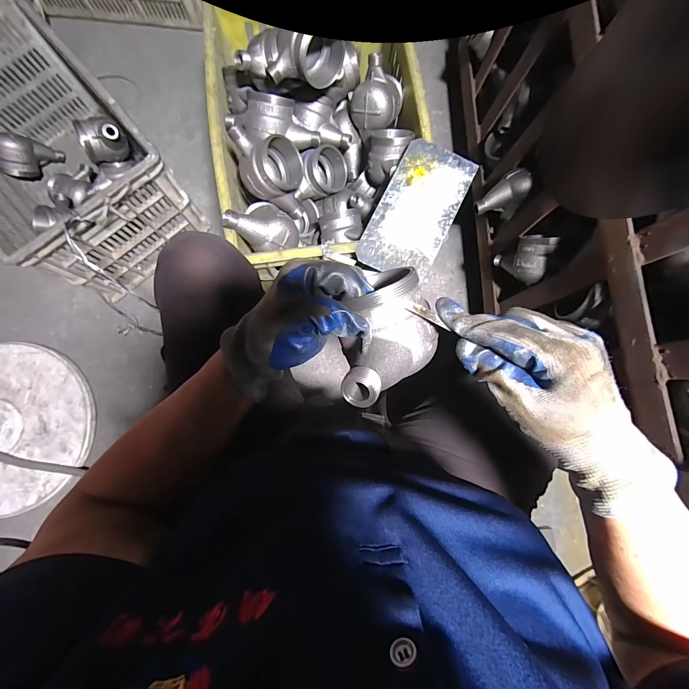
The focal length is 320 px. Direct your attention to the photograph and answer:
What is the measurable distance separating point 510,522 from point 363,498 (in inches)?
4.10

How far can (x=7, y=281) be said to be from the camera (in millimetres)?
739

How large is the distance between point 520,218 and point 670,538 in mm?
525

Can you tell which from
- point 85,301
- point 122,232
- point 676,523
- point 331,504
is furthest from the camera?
point 85,301

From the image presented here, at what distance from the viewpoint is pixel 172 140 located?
0.820 meters

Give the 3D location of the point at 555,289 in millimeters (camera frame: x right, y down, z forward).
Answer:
(341, -90, 516)

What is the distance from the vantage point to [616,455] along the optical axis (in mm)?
192

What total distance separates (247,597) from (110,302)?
0.857 meters

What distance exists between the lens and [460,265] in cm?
84.6

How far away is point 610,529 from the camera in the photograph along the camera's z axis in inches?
8.68

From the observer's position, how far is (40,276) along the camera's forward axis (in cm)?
76.0

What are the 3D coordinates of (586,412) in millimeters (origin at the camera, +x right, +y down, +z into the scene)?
(143, 40, 189)

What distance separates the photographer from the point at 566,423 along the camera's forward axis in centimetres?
19.4

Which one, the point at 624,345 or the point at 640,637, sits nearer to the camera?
the point at 640,637

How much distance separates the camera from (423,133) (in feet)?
1.758

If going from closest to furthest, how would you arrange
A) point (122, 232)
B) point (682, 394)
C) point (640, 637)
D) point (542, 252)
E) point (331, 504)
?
point (331, 504), point (640, 637), point (682, 394), point (542, 252), point (122, 232)

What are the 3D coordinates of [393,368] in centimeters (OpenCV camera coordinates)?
(3.5, 1.8, 23.0)

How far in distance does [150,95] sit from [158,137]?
0.145 meters

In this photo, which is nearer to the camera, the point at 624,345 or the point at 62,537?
the point at 62,537

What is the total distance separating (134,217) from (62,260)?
0.151 metres

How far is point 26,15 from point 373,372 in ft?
3.183

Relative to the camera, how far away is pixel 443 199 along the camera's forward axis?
0.523m

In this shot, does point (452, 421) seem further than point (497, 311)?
No
